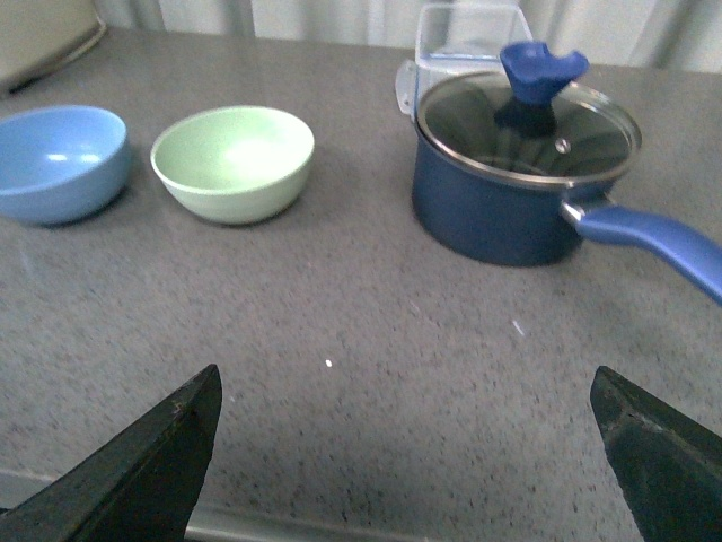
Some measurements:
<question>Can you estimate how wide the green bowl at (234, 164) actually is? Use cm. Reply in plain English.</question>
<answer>For the green bowl at (234, 164), the width is 12.5 cm.</answer>
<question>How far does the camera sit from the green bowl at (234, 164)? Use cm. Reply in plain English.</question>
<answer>From where the picture was taken, the green bowl at (234, 164) is about 43.1 cm away.</answer>
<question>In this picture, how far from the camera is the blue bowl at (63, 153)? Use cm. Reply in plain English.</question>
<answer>From the lens, the blue bowl at (63, 153) is about 42.7 cm away.</answer>
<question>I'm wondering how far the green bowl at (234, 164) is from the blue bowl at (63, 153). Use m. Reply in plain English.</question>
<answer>distance from the blue bowl at (63, 153) to the green bowl at (234, 164) is roughly 0.164 m</answer>
